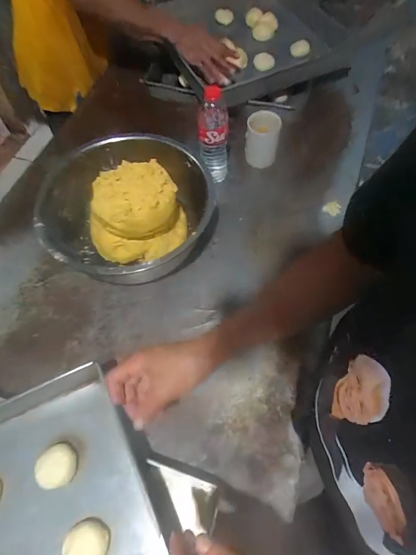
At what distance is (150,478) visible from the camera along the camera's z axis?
62.7 centimetres

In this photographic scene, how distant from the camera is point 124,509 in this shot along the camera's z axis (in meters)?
0.517

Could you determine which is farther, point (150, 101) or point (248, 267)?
point (150, 101)

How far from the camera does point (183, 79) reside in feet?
3.343

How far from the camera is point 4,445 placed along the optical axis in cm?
55.8

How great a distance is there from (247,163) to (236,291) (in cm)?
33.8

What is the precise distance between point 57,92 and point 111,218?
2.468 ft

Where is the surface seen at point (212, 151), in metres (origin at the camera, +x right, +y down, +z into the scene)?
(0.009, -0.280, 0.797)

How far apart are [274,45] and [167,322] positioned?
0.855m

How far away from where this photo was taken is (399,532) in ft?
0.890

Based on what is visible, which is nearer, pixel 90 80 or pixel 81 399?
pixel 81 399

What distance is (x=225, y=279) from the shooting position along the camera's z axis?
77.6 centimetres

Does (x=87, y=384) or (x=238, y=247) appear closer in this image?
(x=87, y=384)

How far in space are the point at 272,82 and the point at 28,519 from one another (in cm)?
108.7

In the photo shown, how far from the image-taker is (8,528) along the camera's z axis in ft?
1.669

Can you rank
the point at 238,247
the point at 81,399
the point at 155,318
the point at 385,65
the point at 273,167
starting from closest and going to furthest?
the point at 81,399
the point at 155,318
the point at 238,247
the point at 273,167
the point at 385,65

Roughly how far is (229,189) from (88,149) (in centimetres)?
34.3

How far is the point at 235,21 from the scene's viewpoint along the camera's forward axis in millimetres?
1174

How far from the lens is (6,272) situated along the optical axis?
2.603ft

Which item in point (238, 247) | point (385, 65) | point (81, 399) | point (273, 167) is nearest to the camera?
point (81, 399)

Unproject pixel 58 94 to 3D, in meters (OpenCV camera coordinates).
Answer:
(-0.491, -0.601, 1.175)

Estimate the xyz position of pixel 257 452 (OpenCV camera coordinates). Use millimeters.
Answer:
(82, 291, 595)

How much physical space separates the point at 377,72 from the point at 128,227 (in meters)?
1.026
